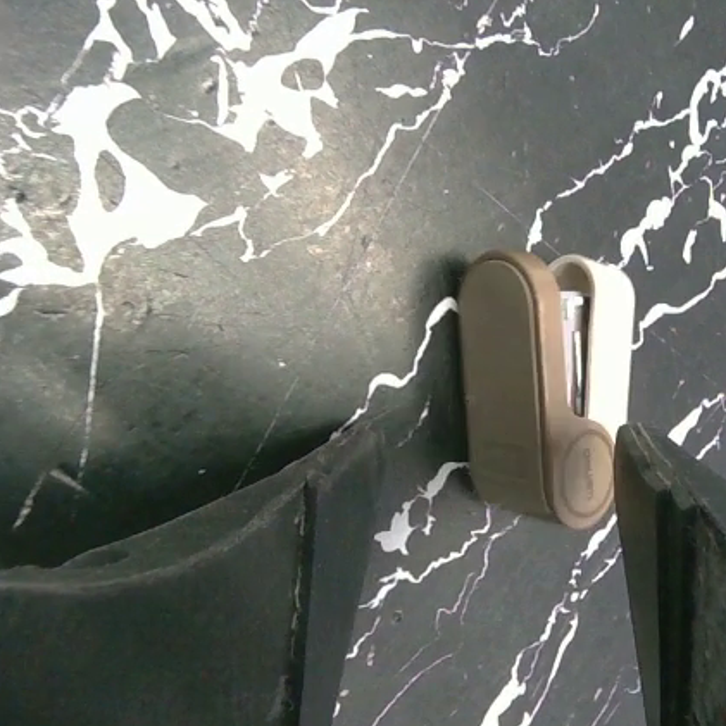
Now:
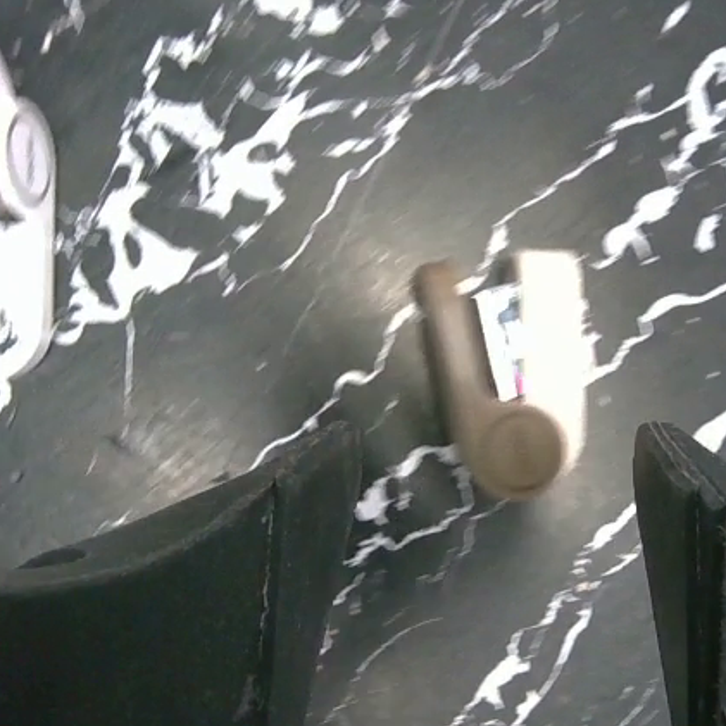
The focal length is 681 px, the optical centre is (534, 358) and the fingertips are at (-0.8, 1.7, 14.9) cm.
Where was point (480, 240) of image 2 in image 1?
[522, 228]
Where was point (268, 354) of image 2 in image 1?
[290, 346]
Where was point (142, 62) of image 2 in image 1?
out of view
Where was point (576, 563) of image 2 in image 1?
[572, 574]
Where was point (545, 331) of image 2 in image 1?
[611, 341]
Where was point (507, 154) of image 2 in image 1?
[551, 135]
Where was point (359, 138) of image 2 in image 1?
[416, 82]
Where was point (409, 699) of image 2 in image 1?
out of view
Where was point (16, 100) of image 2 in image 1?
out of view
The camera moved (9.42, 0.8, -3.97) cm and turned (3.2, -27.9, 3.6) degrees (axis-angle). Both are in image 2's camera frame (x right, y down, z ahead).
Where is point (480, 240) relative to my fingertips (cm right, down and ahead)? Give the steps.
Same point in image 1: (522, 228)
Lens distortion: small
Without the rotation = (522, 228) rotated by (-3.2, 27.9, -3.6) degrees = (869, 245)
Shift in x = 869 − 480 = 389 px
Pixels from centre = 869 − 534 = 335 px
Depth = (focal length × move right − pixels from centre × move ahead) / shift = (681 × 9.42 − 335 × (-3.97)) / 389 = (6415.02 − (-1329.95)) / 389 = 7744.97 / 389 = 19.9 cm
Right of the camera = (x − centre x) × depth / focal length = (480 − 534) × 19.9 / 681 = -1.6 cm
Down from the camera = (y − centre y) × depth / focal length = (240 − 358) × 19.9 / 681 = -3.4 cm
From the fingertips = (right, down, depth) − fingertips = (-1.6, -3.4, 19.9) − (-0.8, 1.7, 14.9) = (-0.8, -5.1, 5.0) cm
If I closed now, would that point be between the fingertips? no
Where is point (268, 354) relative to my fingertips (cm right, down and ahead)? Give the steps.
Same point in image 1: (290, 346)
Lens distortion: small
Without the rotation = (290, 346) rotated by (-3.2, 27.9, -3.6) degrees = (633, 389)
Shift in x = 633 − 268 = 365 px
Pixels from centre = 633 − 534 = 99 px
Depth = (focal length × move right − pixels from centre × move ahead) / shift = (681 × 9.42 − 99 × (-3.97)) / 365 = (6415.02 − (-393.03)) / 365 = 6808.05 / 365 = 18.7 cm
Right of the camera = (x − centre x) × depth / focal length = (268 − 534) × 18.7 / 681 = -7.3 cm
Down from the camera = (y − centre y) × depth / focal length = (354 − 358) × 18.7 / 681 = -0.1 cm
From the fingertips = (right, down, depth) − fingertips = (-7.3, -0.1, 18.7) − (-0.8, 1.7, 14.9) = (-6.5, -1.8, 3.8) cm
If I closed now, would that point be between the fingertips? no
